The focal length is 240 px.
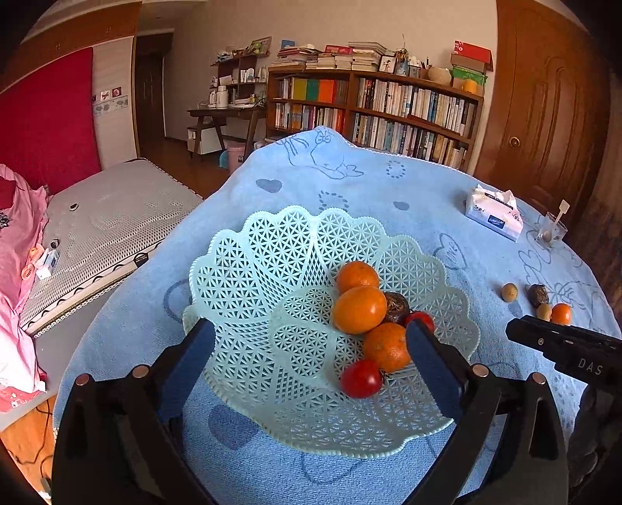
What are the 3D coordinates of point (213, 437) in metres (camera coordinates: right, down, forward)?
(-0.062, 0.119, 0.113)

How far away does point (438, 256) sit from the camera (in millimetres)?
286

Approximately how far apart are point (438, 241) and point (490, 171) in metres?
1.330

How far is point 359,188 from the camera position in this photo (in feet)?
1.347

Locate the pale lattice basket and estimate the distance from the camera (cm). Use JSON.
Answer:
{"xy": [249, 272], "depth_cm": 19.8}

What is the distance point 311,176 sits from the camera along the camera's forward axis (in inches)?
14.23

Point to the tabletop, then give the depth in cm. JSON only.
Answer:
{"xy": [389, 187], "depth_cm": 43.6}

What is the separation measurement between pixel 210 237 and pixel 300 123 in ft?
5.959

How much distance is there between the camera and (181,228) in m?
0.224

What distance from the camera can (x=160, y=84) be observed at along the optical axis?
3.479 metres

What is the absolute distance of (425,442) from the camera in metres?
0.116

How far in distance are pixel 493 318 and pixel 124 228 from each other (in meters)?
1.235

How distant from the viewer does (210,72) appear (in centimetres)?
238.1

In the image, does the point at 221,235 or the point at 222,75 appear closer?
the point at 221,235

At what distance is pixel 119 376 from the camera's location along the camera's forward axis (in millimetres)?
111

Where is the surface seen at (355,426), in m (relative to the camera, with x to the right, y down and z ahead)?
(0.028, 0.100, 0.111)

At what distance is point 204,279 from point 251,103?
7.125 ft

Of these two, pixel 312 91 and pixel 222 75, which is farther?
pixel 222 75

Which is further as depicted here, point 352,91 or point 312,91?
point 312,91
